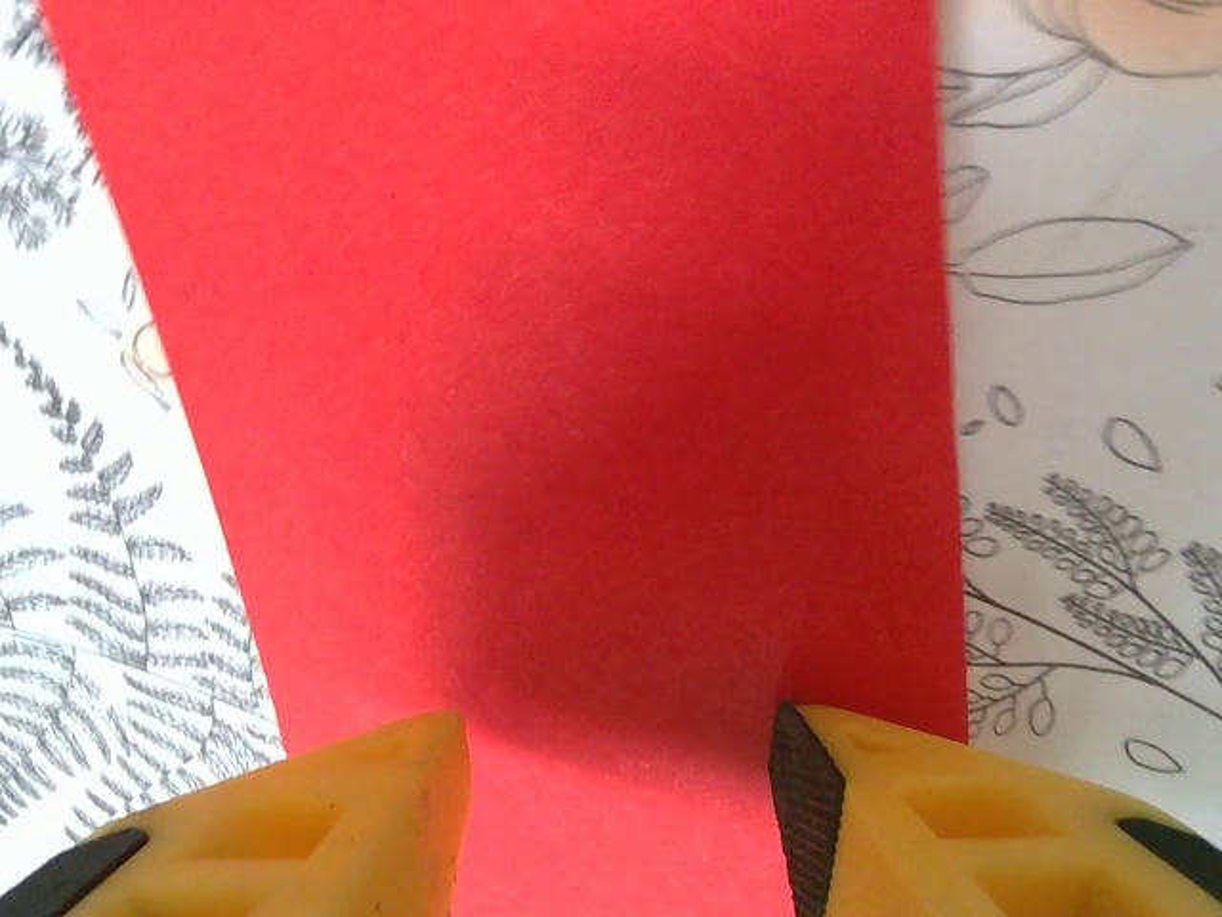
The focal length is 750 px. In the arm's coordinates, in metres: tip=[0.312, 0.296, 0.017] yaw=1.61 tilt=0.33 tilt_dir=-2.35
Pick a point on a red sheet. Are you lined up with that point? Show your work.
Red sheet: at (548, 304)
Spot straight below the gripper: (633, 721)
Offset right in the image ≈ -0.009 m
Offset up in the image ≈ 0.054 m
Image right, in the arm's axes = (cos(yaw), sin(yaw)) = (cos(1.61), sin(1.61)) = (-0.039, 0.999)
Image up, in the arm's axes = (-sin(yaw), cos(yaw)) = (-0.999, -0.039)
Move = offset right × image right + offset up × image up = -0.009 × (-0.039, 0.999) + 0.054 × (-0.999, -0.039) = (-0.054, -0.011) m
Target = tip + move = (0.312, 0.296) + (-0.054, -0.011) = (0.258, 0.285) m
Length of the move = √((-0.054)² + (-0.011)²) = 0.055 m
Lined up (within 0.02 m)? 0.055 ≥ 0.02, so no
